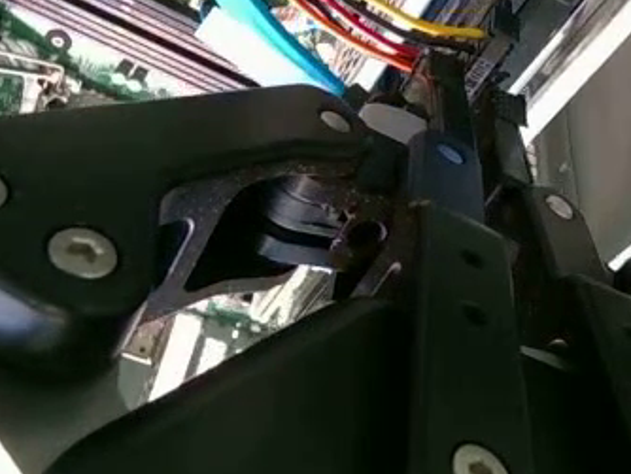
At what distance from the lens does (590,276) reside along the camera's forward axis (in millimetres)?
108

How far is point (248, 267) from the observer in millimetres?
111

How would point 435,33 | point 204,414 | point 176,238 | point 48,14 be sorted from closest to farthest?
1. point 204,414
2. point 176,238
3. point 435,33
4. point 48,14

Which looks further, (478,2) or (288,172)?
(478,2)

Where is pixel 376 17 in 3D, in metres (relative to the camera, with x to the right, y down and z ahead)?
(0.013, -0.045, 0.150)

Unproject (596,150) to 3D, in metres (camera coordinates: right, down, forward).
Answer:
(0.102, -0.031, 0.260)

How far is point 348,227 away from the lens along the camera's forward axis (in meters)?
0.114

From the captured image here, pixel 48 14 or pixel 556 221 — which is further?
pixel 48 14

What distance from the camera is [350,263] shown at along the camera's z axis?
11.3 cm

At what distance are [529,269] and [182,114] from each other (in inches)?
2.21

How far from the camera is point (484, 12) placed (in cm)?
15.4

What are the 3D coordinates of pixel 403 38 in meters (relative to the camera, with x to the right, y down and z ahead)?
(0.018, -0.041, 0.153)

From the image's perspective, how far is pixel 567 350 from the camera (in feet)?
0.309

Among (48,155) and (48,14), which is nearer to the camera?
(48,155)

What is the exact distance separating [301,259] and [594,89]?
0.679ft

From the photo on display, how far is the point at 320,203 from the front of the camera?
11.1 centimetres

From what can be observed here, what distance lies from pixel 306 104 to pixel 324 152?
0.010m

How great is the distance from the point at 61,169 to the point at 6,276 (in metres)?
0.016

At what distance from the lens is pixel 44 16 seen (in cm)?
33.8

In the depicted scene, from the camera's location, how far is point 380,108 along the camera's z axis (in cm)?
13.0

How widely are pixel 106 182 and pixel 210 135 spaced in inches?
0.69

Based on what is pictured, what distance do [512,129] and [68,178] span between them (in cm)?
9.1

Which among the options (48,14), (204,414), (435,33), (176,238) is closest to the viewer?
(204,414)
